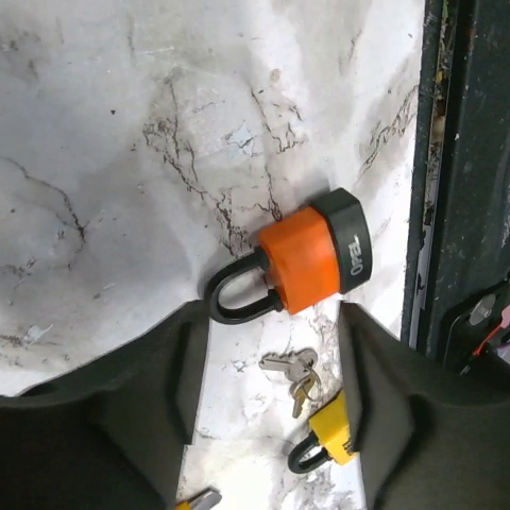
[request] How long is a straight line from the fingertips to the orange padlock?
A) 0.045m
B) 0.030m
[reply] B
